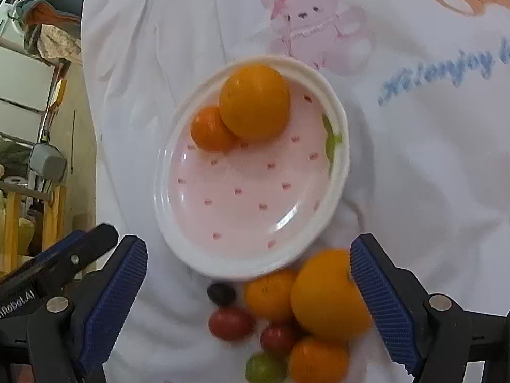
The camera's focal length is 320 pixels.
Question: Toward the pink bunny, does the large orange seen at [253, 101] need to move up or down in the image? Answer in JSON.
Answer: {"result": "up"}

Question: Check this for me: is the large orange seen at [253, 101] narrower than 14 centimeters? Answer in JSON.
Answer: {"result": true}

